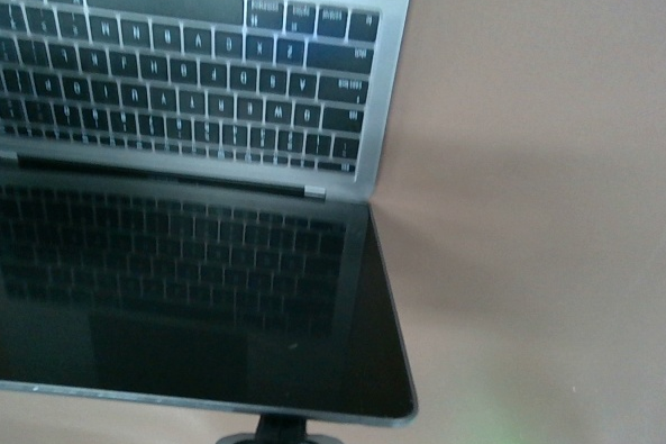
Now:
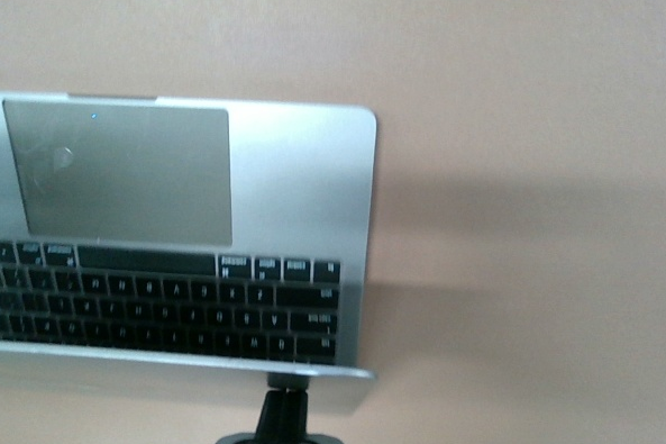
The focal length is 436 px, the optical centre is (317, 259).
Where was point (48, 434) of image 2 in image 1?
hidden
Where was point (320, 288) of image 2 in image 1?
[355, 46]
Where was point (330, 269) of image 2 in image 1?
[368, 22]
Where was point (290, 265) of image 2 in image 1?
[325, 15]
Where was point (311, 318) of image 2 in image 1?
[341, 84]
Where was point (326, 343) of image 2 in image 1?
[353, 115]
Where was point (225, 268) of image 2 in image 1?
[254, 14]
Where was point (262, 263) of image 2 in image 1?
[295, 10]
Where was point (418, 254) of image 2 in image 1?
[460, 14]
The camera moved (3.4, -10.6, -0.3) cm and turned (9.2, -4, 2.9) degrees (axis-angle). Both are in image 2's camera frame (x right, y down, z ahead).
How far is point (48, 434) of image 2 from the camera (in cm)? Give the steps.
Match in image 1: hidden, so can't triangulate
Depth ~ 35.2 cm
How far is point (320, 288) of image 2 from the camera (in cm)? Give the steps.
Match in image 1: (355, 46)
Lens distortion: small
Corrected for the turn = (355, 46) rotated by (-9.2, 4, -2.9) degrees = (374, 124)
Parallax in y = 124 - 288 = -164 px
Pixels from centre = 124 - 259 = -135 px
Depth = (focal length * move down - pixels from centre * move ahead) / parallax = (436 * (-10.6) - (-135) * (-0.3)) / (-164) = (-4621.6 - 40.5) / (-164) = -4662.1 / (-164) = 28.4 cm
